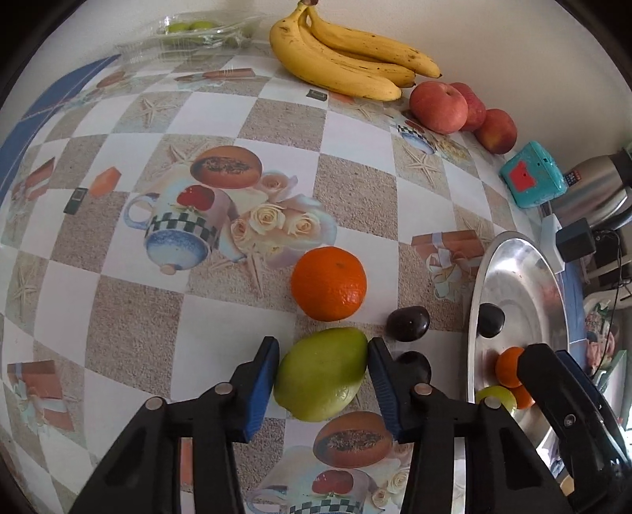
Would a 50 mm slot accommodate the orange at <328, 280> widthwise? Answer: yes
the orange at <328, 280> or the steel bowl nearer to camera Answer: the orange
